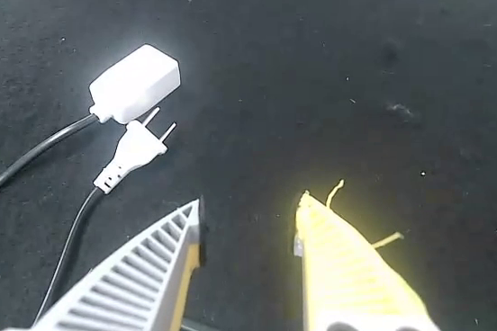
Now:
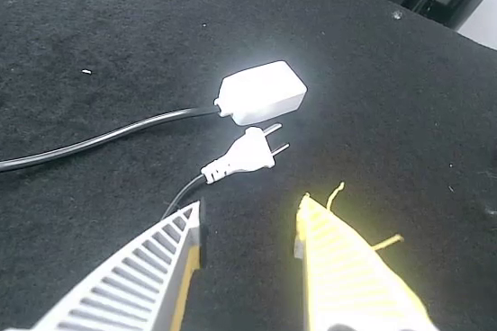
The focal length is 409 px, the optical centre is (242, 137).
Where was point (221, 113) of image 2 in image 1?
[101, 120]
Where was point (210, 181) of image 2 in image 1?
[107, 190]
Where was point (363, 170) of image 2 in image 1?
[262, 118]
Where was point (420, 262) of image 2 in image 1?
[338, 182]
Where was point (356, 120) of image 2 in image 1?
[243, 73]
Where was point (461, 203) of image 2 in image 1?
[365, 111]
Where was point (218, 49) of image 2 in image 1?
[84, 57]
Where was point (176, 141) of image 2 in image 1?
[62, 165]
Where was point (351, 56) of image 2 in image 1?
[224, 12]
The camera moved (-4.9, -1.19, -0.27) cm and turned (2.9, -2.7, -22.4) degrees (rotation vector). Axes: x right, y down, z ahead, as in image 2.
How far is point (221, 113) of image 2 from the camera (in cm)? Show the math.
Same point in image 1: (101, 120)
Lens distortion: small
Corrected for the turn = (101, 120) rotated by (-2.9, 2.7, 22.4) degrees = (135, 92)
Shift in x = 135 − 221 = -86 px
Pixels from centre = 135 − 242 = -107 px
Depth = (focal length × move right − pixels from centre × move ahead) / shift = (409 × (-4.9) − (-107) × (-0.27)) / (-86) = (-2004.1 − 28.89) / (-86) = -2032.99 / (-86) = 23.6 cm
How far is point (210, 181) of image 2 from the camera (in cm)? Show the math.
Same point in image 1: (107, 190)
Lens distortion: small
Corrected for the turn = (107, 190) rotated by (-2.9, 2.7, 22.4) degrees = (113, 158)
Shift in x = 113 − 210 = -97 px
Pixels from centre = 113 − 242 = -129 px
Depth = (focal length × move right − pixels from centre × move ahead) / shift = (409 × (-4.9) − (-129) × (-0.27)) / (-97) = (-2004.1 − 34.83) / (-97) = -2038.93 / (-97) = 21.0 cm
